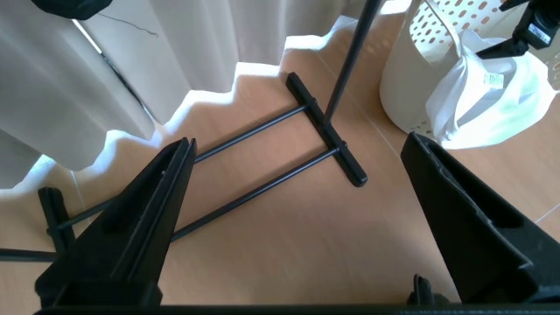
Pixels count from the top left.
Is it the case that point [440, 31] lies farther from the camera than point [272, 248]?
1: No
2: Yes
2
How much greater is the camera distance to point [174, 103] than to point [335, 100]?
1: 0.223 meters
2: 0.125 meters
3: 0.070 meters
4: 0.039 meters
2
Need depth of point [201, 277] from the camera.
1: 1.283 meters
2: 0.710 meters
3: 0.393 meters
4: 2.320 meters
2
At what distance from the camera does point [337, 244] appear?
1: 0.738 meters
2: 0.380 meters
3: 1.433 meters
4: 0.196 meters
1
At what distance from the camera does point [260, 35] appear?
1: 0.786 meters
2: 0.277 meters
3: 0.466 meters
1
